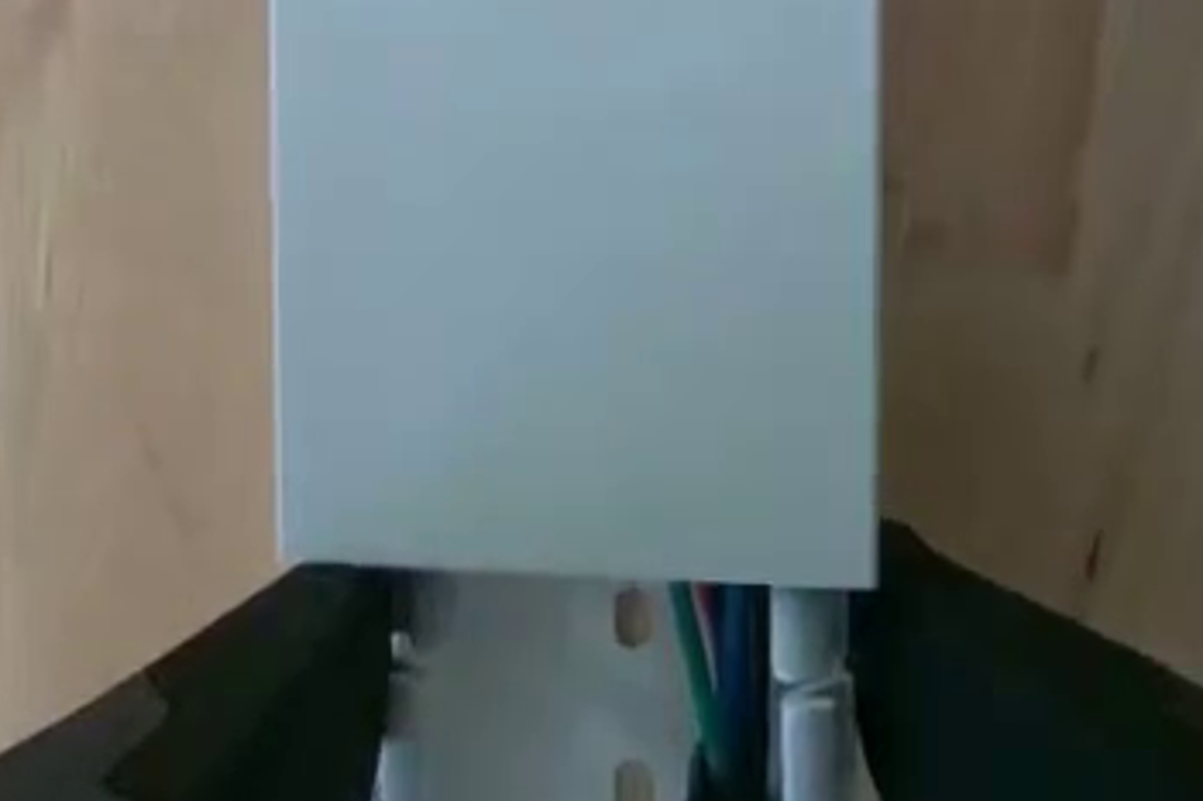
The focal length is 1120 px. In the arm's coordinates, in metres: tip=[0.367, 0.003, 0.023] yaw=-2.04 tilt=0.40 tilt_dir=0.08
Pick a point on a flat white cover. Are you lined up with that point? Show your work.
Flat white cover: pixel (572, 170)
Where the gripper would land: (610, 581)
Error right in the picture ≈ 0.000 m
Error up in the picture ≈ 0.036 m
Picture right, in the arm's axes = (cos(yaw), sin(yaw)) = (cos(-2.04), sin(-2.04)) = (-0.452, -0.892)
Picture up, in the arm's axes = (-sin(yaw), cos(yaw)) = (0.892, -0.452)
Move = error right × picture right + error up × picture up = 0.000 × (-0.452, -0.892) + 0.036 × (0.892, -0.452) = (0.032, -0.016) m
New position = tip + move = (0.367, 0.003) + (0.032, -0.016) = (0.399, -0.013) m
Distance to move = √(0.032² + (-0.016)²) = 0.036 m
Lined up (within 0.02 m)? 0.036 ≥ 0.02, so no
